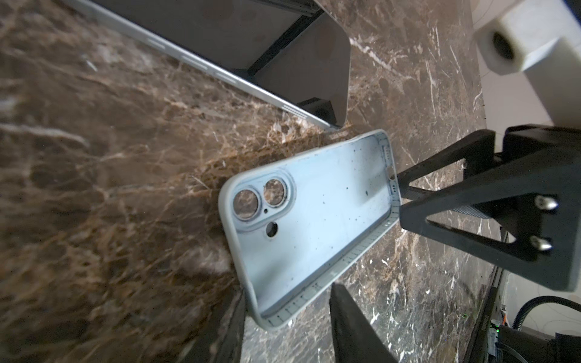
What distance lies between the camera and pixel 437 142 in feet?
0.860

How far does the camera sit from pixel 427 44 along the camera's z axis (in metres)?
0.260

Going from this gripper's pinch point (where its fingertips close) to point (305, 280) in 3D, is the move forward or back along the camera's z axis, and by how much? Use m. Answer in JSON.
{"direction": "forward", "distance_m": 0.027}

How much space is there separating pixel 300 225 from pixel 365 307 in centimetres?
9.2

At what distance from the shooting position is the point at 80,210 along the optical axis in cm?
6.8

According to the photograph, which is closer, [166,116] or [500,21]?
[166,116]

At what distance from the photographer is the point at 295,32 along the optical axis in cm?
12.0

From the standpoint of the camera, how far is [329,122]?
0.133 metres

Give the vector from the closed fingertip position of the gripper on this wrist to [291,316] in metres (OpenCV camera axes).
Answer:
(0.002, 0.014, 0.011)

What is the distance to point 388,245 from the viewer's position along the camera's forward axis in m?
0.180

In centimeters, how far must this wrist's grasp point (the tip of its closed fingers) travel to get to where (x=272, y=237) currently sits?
2.9

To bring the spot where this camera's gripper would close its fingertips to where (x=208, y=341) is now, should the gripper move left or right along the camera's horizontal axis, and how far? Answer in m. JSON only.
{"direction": "left", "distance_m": 0.024}

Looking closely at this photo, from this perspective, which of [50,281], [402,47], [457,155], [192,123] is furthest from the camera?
[402,47]

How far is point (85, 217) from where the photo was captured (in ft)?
0.226

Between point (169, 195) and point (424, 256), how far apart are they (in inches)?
9.92

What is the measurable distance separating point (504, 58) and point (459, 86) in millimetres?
267

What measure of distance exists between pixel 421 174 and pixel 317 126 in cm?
10.4

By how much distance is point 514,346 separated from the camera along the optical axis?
0.297m

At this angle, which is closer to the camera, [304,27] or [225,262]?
[225,262]

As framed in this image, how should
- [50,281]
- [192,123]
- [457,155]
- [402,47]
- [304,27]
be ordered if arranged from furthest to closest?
[402,47], [457,155], [304,27], [192,123], [50,281]

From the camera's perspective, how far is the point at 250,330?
10.1 cm

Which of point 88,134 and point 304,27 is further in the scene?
point 304,27

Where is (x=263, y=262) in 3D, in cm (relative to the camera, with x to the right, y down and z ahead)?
(-1.3, 3.9, 10.5)

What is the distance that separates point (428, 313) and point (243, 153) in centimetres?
25.9

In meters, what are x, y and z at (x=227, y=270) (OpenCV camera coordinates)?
(-0.029, 0.039, 0.096)

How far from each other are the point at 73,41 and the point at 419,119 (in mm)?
278

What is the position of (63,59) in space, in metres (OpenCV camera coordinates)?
(-0.075, -0.038, 0.068)
